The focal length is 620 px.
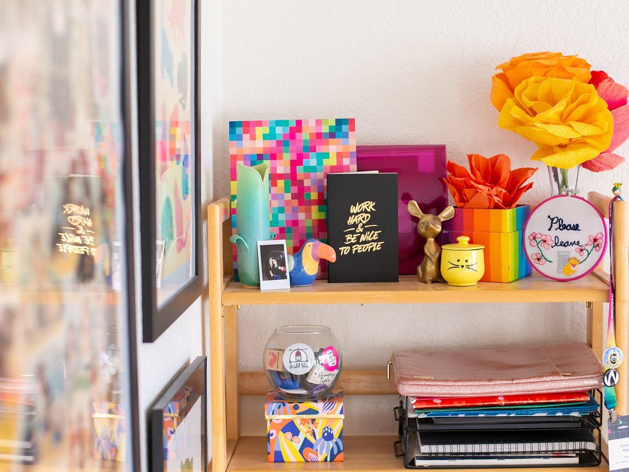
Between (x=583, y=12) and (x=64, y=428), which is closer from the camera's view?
(x=64, y=428)

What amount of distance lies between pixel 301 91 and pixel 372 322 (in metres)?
0.55

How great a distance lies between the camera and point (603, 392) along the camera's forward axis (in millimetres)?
1218

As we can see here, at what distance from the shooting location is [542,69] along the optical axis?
1.20 metres

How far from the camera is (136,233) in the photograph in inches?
28.0

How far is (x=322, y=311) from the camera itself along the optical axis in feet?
4.72

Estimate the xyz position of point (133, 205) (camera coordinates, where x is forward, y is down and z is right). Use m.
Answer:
(0.65, -0.03, -0.19)

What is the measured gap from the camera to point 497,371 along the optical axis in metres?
1.23

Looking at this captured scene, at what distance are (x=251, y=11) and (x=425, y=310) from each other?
0.78 metres

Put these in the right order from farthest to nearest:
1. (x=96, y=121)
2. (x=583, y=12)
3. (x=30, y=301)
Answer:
(x=583, y=12) → (x=96, y=121) → (x=30, y=301)

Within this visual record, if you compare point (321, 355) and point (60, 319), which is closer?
point (60, 319)

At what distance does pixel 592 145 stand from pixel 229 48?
785mm

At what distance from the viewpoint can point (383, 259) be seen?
1213 millimetres

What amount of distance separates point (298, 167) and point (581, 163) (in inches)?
21.6

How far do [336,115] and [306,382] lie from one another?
59cm

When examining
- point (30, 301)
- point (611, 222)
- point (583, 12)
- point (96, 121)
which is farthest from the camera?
point (583, 12)

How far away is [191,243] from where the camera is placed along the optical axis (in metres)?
1.01

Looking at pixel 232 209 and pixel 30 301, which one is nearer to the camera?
pixel 30 301

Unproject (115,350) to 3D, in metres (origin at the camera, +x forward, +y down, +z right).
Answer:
(0.60, 0.11, -0.19)

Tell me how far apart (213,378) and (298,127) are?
1.72 feet

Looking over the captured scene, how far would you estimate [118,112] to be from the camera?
60 cm

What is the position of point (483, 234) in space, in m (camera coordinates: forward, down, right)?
(1.21, 0.00, 0.33)

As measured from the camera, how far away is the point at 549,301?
3.69ft
